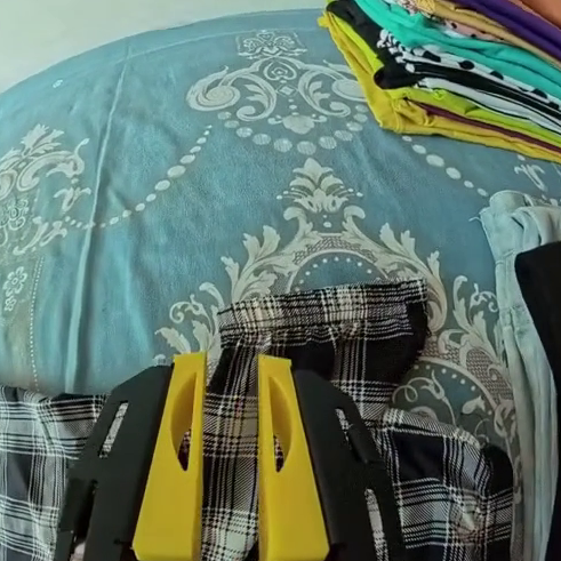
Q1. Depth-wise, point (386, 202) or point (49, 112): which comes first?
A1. Point (386, 202).

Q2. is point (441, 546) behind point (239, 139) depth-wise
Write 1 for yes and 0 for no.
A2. 0

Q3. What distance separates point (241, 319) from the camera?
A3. Around 21 centimetres.

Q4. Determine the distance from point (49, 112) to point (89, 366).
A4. Around 48 centimetres.

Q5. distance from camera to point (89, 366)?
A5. Around 23 centimetres.

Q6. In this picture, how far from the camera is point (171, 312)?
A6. Around 24 centimetres.

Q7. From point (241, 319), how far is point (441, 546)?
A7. Around 20 centimetres.

